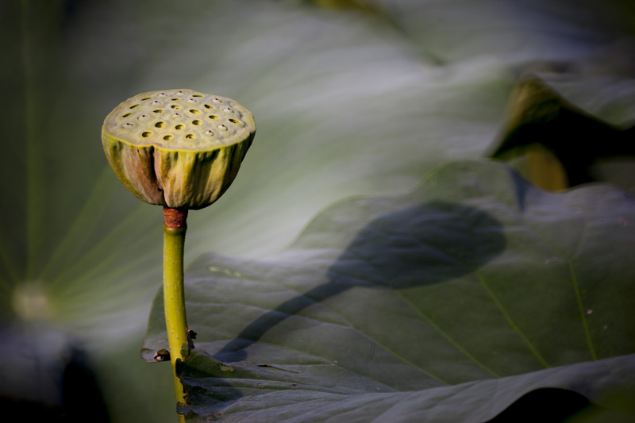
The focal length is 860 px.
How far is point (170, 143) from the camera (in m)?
0.499
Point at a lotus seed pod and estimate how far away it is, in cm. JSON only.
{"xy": [178, 145], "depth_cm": 49.8}
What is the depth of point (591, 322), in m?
0.694
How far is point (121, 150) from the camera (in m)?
0.507
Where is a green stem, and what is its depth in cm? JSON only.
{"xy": [175, 291], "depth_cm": 55.2}
